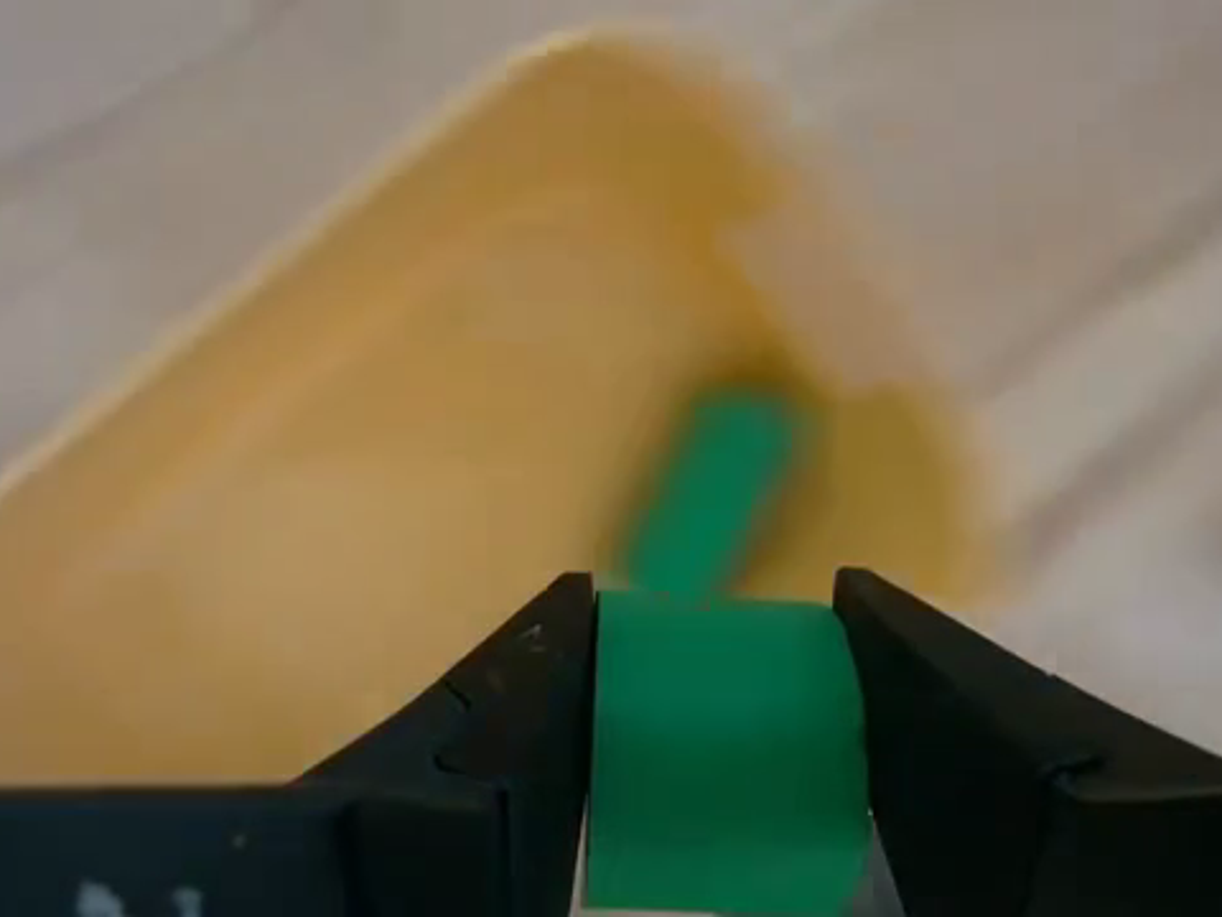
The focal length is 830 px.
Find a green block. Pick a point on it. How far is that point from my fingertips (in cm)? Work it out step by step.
Where the fingertips would meet: pixel (712, 611), depth: about 11.0 cm
Green block: pixel (726, 785), depth: about 7.7 cm
Ahead = object depth - fingertip depth = 7.7 - 11.0 = -3.3 cm
Right of the fingertips: about -0.2 cm
Down from the fingertips: about 1.1 cm
Total distance = sqrt(ahead^2 + right^2 + down^2) = sqrt((-3.3)^2 + (-0.2)^2 + 1.1^2) = 3.5 cm
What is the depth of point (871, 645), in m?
0.09
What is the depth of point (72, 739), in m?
0.21
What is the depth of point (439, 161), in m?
0.20
